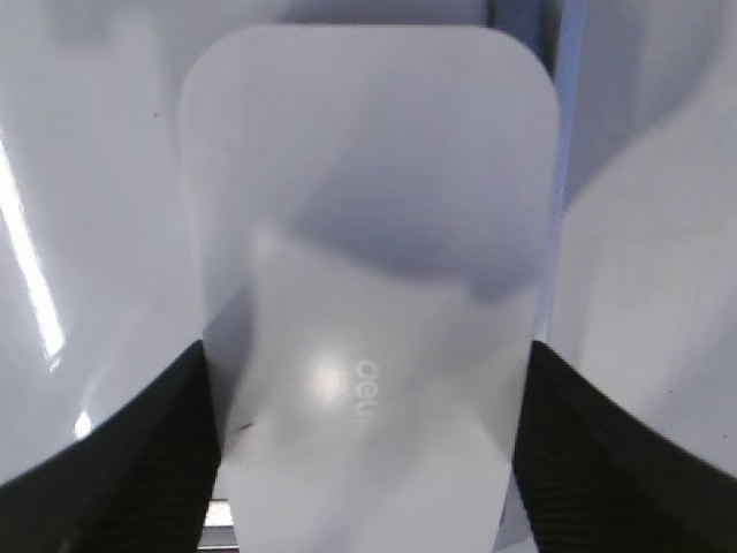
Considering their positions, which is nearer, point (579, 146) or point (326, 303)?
point (326, 303)

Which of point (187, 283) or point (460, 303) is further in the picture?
point (187, 283)

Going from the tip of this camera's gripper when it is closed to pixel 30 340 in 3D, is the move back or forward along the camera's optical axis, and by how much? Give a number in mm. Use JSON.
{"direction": "forward", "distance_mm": 23}

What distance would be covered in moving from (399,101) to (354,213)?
1.9 centimetres

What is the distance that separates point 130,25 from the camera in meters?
0.111

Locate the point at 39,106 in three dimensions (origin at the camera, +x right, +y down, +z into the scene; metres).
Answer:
(-0.069, -0.031, 0.118)

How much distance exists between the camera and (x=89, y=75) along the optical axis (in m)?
0.115

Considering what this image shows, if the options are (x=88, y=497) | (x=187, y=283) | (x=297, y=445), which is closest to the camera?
(x=88, y=497)

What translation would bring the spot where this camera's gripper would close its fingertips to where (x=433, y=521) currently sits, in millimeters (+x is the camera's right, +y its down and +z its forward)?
(15, 32, 3)

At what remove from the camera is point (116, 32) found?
11.2 centimetres

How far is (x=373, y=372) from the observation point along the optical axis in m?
0.106

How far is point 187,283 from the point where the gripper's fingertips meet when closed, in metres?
0.050

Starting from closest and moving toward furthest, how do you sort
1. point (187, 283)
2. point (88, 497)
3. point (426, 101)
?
1. point (88, 497)
2. point (426, 101)
3. point (187, 283)

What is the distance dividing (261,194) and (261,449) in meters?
0.054

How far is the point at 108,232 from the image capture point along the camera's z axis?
131mm

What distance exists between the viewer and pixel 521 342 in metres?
0.104

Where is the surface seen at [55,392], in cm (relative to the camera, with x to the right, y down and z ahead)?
(-8.3, 3.6, 15.1)

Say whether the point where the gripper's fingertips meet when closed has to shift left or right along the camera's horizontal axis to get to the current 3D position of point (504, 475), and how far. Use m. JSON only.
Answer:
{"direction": "right", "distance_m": 0.029}

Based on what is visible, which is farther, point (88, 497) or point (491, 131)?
point (491, 131)

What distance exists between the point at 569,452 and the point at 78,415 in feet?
0.424

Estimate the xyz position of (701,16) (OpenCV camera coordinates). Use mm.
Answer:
(69, -49, 118)

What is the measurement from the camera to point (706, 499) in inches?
2.59

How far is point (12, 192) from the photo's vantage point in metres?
0.126

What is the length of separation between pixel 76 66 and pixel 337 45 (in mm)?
63

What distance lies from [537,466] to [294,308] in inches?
2.01

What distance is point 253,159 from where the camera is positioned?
90 millimetres

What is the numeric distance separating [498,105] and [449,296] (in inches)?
1.31
